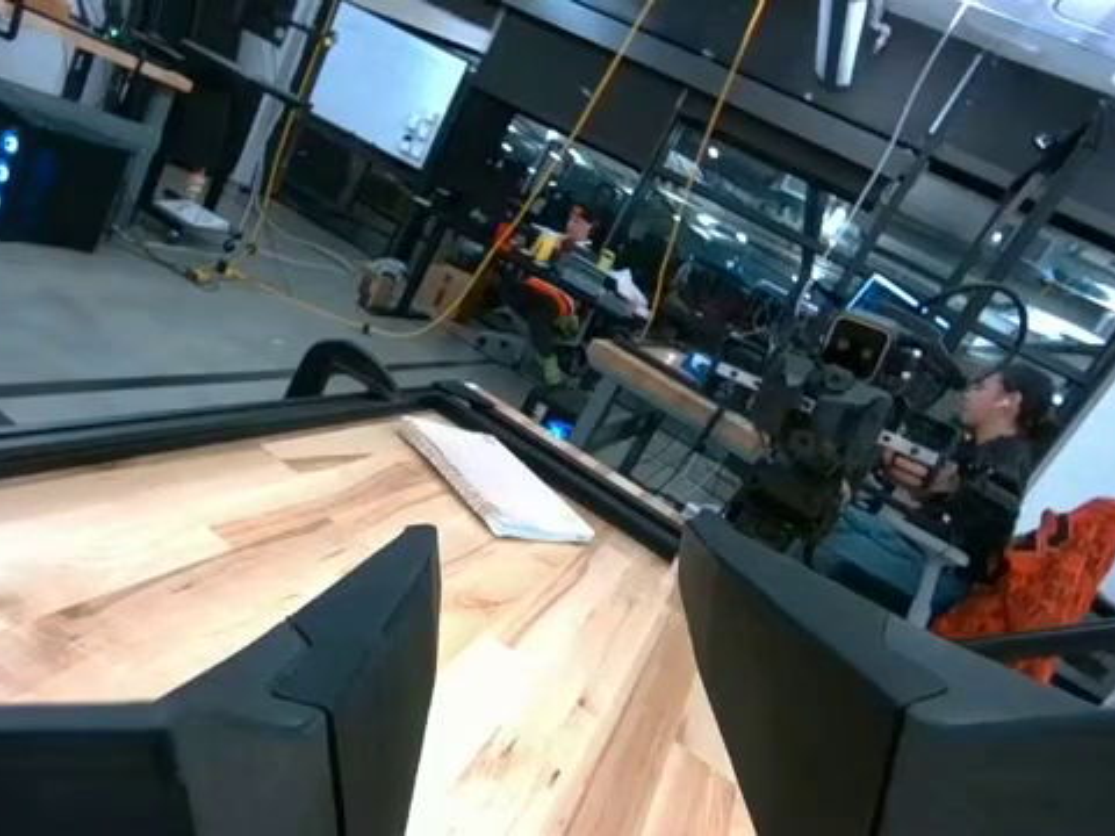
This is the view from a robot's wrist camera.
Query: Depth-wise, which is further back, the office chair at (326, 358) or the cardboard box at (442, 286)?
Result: the cardboard box
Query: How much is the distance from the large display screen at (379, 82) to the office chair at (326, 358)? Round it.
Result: 448 cm
